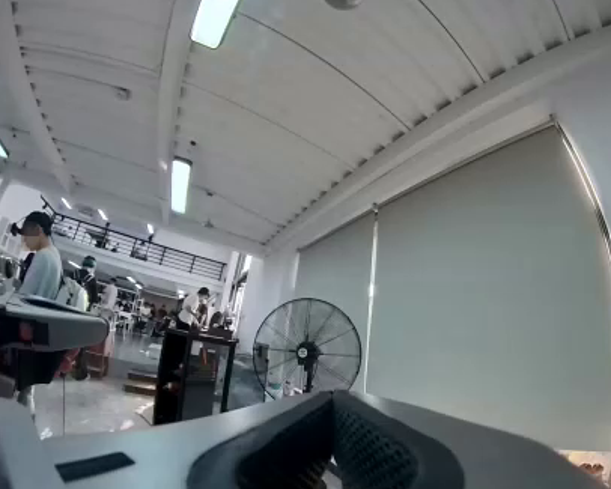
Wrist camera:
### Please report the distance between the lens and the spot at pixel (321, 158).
about 2.38 meters

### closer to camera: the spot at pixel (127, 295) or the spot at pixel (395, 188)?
the spot at pixel (395, 188)

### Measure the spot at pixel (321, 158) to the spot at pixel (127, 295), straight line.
about 5.35 meters

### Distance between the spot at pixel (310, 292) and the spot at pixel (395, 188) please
about 1.68 meters

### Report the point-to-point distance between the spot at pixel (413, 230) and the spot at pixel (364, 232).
about 0.65 meters

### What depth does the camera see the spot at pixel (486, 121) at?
about 1.28 meters

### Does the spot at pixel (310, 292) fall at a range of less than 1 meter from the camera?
no

